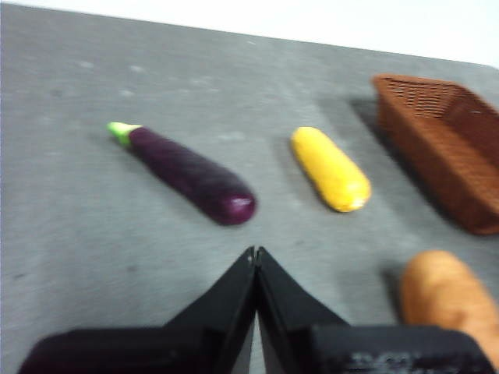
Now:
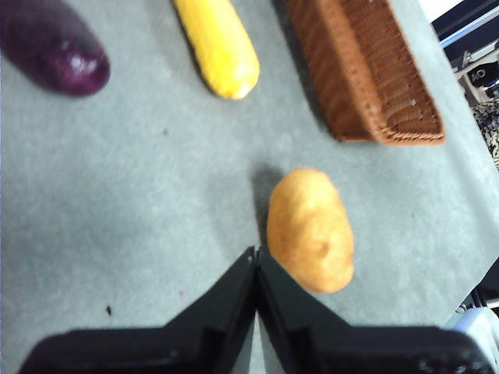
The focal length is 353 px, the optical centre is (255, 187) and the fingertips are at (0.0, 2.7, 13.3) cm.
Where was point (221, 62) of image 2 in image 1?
[333, 185]
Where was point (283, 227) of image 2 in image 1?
[413, 307]
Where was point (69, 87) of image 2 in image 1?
[232, 217]
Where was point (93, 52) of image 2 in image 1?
[246, 194]
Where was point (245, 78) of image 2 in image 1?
[355, 191]
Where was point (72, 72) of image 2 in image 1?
[234, 207]
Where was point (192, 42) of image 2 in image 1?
[312, 179]
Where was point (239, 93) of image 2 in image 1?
[354, 204]
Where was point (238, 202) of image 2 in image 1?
[371, 293]
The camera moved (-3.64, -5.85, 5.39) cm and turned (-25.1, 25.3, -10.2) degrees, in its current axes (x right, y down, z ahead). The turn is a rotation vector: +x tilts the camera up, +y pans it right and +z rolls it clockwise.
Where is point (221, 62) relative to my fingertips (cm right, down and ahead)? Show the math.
Same point in image 1: (333, 185)
Lens distortion: small
Corrected for the turn = (333, 185) rotated by (25.1, -25.3, 10.2) degrees = (187, 18)
Disparity in y = 18 - 62 = -44 px
Pixels from centre = 18 - 187 = -169 px
Depth = (focal length * move down - pixels from centre * move ahead) / disparity = (353 * (-5.85) - (-169) * 5.39) / (-44) = (-2065.05 - (-910.91)) / (-44) = -1154.14 / (-44) = 26.2 cm
Right of the camera = (x - centre x) * depth / focal length = (221 - 255) * 26.2 / 353 = -2.5 cm
Down from the camera = (y - centre y) * depth / focal length = (62 - 187) * 26.2 / 353 = -9.3 cm
From the fingertips = (right, down, depth) - fingertips = (-2.5, -9.3, 26.2) - (0.0, 2.7, 13.3) = (-2.5, -12.0, 12.9) cm
Between the fingers? no
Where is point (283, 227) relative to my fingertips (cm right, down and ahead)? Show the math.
Same point in image 1: (413, 307)
Lens distortion: small
Corrected for the turn = (413, 307) rotated by (25.1, -25.3, 10.2) degrees = (235, 153)
Disparity in y = 153 - 227 = -74 px
Pixels from centre = 153 - 187 = -34 px
Depth = (focal length * move down - pixels from centre * move ahead) / disparity = (353 * (-5.85) - (-34) * 5.39) / (-74) = (-2065.05 - (-183.26)) / (-74) = -1881.79 / (-74) = 25.4 cm
Right of the camera = (x - centre x) * depth / focal length = (283 - 255) * 25.4 / 353 = 2.0 cm
Down from the camera = (y - centre y) * depth / focal length = (227 - 187) * 25.4 / 353 = 2.9 cm
From the fingertips = (right, down, depth) - fingertips = (2.0, 2.9, 25.4) - (0.0, 2.7, 13.3) = (2.0, 0.2, 12.1) cm
Between the fingers? no
